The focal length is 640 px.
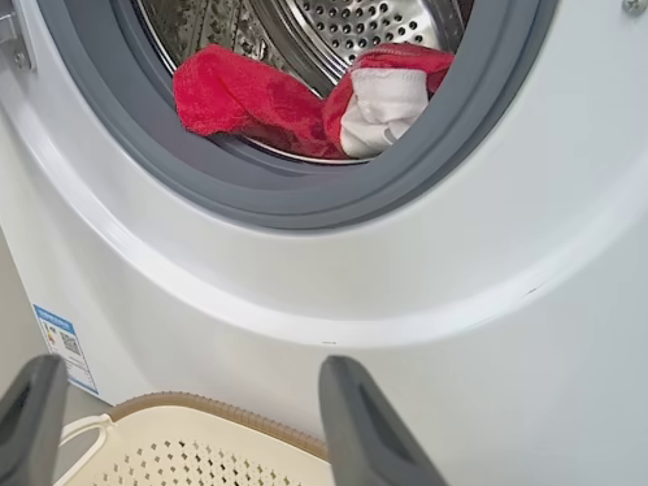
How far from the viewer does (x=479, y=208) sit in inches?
14.03

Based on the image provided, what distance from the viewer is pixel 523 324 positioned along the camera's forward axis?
354 mm

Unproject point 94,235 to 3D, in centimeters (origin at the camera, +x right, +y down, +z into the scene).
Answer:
(-19.3, -0.6, 51.6)

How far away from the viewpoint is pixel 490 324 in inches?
14.31

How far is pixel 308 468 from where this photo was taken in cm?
49.4

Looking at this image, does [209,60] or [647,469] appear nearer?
[647,469]

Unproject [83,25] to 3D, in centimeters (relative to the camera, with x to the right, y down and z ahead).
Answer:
(-17.2, -16.0, 44.2)

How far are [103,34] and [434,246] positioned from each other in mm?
287

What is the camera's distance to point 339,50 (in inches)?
26.16

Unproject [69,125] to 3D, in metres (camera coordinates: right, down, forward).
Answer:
(-0.202, -0.096, 0.486)

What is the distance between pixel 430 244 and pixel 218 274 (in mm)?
174

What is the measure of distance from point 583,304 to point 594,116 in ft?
0.29

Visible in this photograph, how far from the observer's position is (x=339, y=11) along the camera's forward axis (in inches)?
26.02

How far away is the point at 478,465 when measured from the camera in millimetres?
426

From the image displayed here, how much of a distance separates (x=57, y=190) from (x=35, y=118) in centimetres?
6.3

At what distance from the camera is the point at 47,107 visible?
48.7 centimetres

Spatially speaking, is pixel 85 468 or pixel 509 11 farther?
pixel 85 468

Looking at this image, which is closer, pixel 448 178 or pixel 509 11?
pixel 509 11

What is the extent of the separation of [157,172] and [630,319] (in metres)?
0.31

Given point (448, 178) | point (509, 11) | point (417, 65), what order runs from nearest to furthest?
point (509, 11), point (448, 178), point (417, 65)

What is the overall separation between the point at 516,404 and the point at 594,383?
4.7 cm

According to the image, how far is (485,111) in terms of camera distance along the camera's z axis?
324 millimetres

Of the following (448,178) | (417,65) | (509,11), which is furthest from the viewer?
(417,65)
